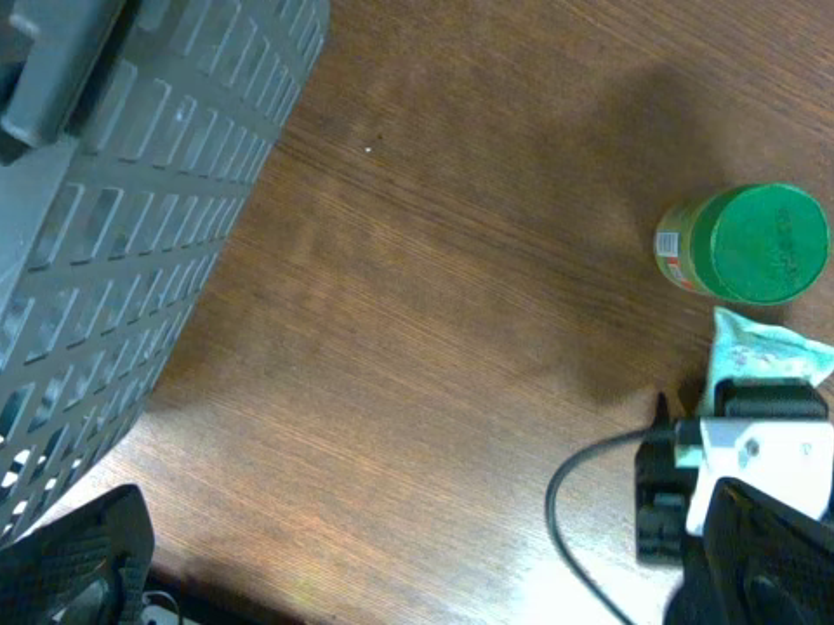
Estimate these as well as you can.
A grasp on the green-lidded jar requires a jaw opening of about 6.3 cm.
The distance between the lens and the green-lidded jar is 30.4 cm.
